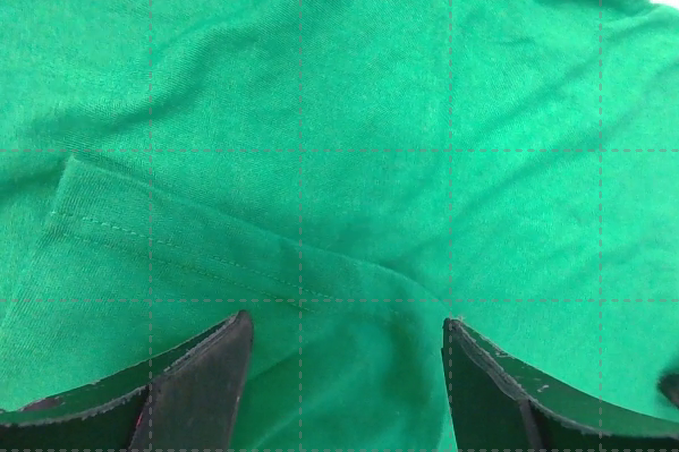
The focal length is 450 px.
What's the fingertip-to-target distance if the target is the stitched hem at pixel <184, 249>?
The fingertips are 0.056 m from the stitched hem at pixel <184, 249>.
